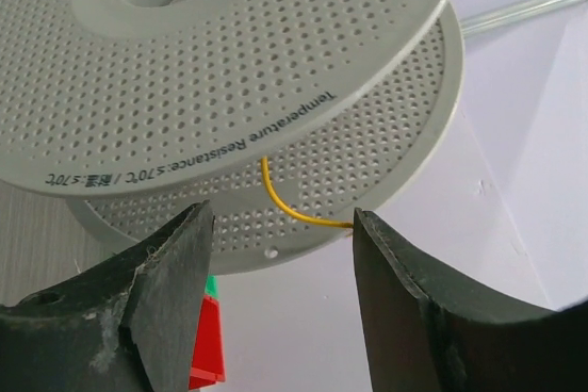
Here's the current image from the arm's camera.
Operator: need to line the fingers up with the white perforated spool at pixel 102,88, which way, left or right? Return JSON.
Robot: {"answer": "left"}
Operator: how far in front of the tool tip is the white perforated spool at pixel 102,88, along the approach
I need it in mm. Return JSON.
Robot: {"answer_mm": 22}
